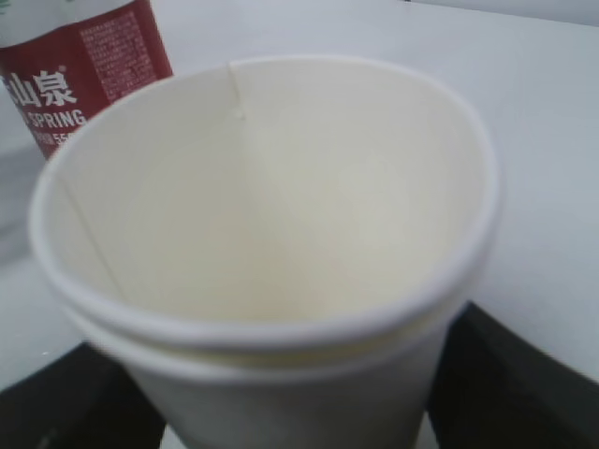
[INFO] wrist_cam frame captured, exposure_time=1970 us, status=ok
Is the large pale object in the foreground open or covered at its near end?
It is open, with no lid over it.
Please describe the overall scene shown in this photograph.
A plain white cup fills much of the view, with its rim facing the camera and dark gripper parts at the lower edge. Behind it, at the upper left, is part of an object with a red label bearing white lettering, including the word SPRING. The background is a plain, pale grey surface.
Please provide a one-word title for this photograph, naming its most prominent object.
Cup
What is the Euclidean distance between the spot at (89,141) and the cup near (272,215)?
Somewhere around 52 millimetres.
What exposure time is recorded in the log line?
1970 us
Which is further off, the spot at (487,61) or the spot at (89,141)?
The spot at (487,61) is the more distant one.
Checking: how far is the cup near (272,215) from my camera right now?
124 millimetres or so.
